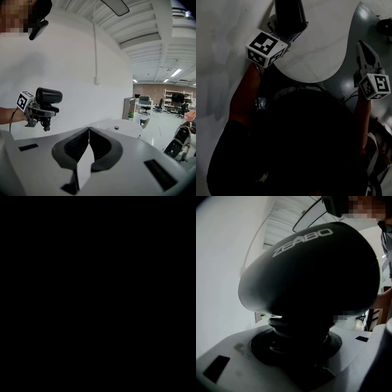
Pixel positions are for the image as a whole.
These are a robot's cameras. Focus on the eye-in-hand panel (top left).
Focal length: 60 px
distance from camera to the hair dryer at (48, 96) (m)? From the viewpoint of this photo, the hair dryer at (48, 96) is 0.19 m away.
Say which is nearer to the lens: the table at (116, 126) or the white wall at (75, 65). For the table at (116, 126) versus the white wall at (75, 65), closer to the camera is the white wall.
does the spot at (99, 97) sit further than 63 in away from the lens Nope.
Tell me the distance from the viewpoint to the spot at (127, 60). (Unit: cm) In camera coordinates, the spot at (127, 60) has a depth of 155 cm.
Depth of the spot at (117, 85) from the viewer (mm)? The camera is separated from the spot at (117, 85) by 1122 mm.
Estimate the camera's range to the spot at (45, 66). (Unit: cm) From the lens, the spot at (45, 66) is about 32 cm away.
